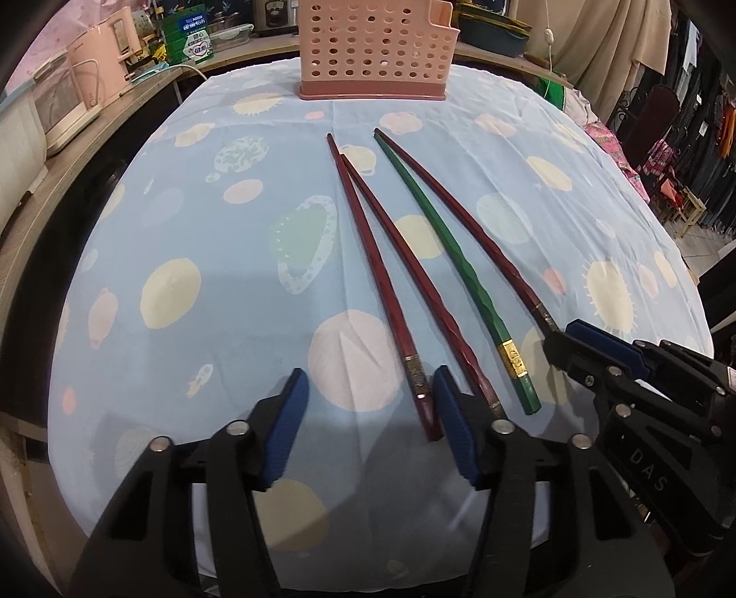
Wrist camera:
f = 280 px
range to the point at (335, 259) = 153 mm
lens-to-point at (263, 155) distance = 200 mm
depth reading for the point at (303, 163) = 195 mm
